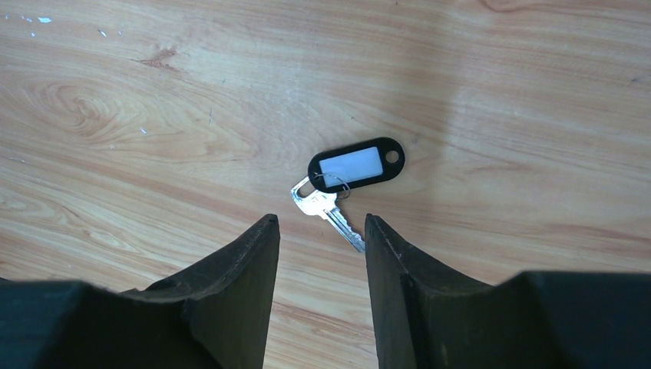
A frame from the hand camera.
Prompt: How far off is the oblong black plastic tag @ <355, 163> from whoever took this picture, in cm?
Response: It's roughly 16.2 centimetres from the lens.

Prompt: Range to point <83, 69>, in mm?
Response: Estimated at 187 millimetres.

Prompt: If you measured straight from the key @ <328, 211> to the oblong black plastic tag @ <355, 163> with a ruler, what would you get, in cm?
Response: ~3.3 centimetres

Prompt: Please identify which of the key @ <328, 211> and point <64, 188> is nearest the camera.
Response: The key @ <328, 211> is nearer.

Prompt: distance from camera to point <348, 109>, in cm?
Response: Its depth is about 15.9 centimetres.

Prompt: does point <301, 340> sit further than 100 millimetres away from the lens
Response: Yep.

